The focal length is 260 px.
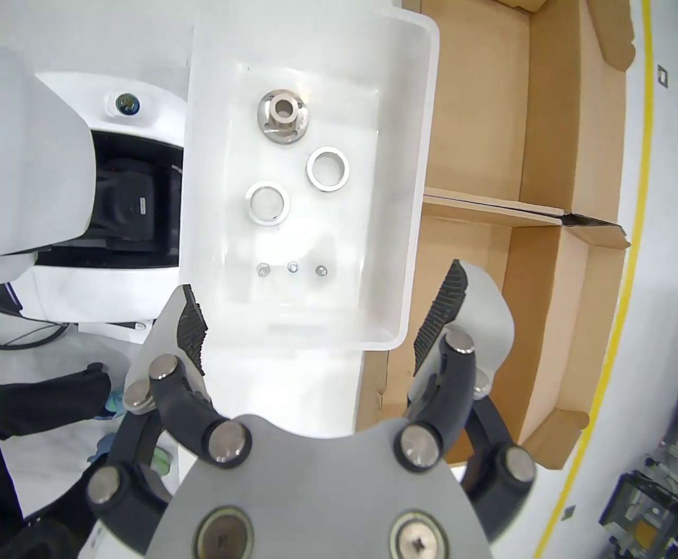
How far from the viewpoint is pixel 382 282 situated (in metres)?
0.29

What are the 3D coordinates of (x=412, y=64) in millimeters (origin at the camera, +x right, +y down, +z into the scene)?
(83, -201, 239)

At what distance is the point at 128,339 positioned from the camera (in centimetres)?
81.4

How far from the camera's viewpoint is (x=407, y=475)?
5.2 centimetres

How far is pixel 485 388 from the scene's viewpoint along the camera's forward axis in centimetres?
7.9

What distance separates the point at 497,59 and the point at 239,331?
47.4 centimetres

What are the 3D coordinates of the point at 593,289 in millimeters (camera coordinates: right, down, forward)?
(469, 36, 413)

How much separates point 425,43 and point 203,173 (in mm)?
228

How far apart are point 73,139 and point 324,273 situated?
12.20 inches

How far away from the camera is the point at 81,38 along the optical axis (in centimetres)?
79.6

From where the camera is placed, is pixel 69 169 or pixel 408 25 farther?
pixel 69 169

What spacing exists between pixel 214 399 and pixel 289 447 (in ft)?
1.01

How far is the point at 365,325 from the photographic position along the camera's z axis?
28.6cm

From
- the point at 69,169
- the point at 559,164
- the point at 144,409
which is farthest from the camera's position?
the point at 559,164

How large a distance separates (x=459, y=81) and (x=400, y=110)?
13.0 cm

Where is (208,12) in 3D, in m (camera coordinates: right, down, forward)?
(-0.091, -0.197, 0.182)

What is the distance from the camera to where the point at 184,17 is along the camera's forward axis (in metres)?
0.86

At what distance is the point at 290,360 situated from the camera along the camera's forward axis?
32.2 centimetres

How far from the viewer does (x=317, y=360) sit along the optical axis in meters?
0.33

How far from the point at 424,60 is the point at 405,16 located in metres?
0.04

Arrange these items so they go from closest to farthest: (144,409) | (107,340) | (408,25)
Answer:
1. (144,409)
2. (408,25)
3. (107,340)

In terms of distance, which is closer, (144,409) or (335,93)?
(144,409)
